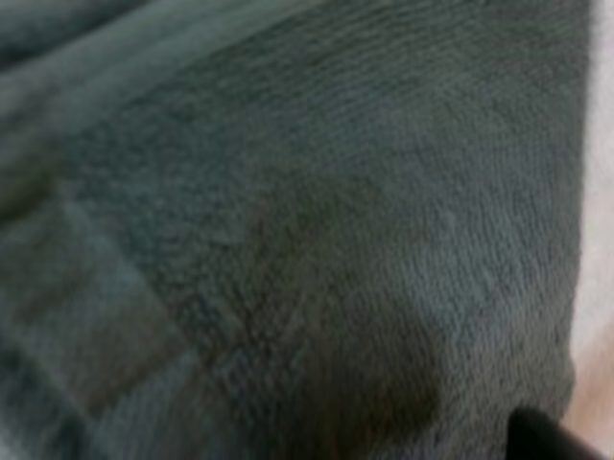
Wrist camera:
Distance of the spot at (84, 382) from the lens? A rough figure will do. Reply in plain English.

The estimated depth of the spot at (84, 382) from the camera is 9 cm.

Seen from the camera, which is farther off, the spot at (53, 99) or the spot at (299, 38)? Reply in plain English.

In this photo, of the spot at (53, 99) and the spot at (299, 38), the more distant one is the spot at (299, 38).

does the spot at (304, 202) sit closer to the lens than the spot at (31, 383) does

no

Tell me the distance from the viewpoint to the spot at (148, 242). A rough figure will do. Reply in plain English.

The picture puts the spot at (148, 242) at a depth of 9 cm.

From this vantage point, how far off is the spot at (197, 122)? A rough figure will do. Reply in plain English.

Seen from the camera, the spot at (197, 122) lies at a depth of 10 cm.

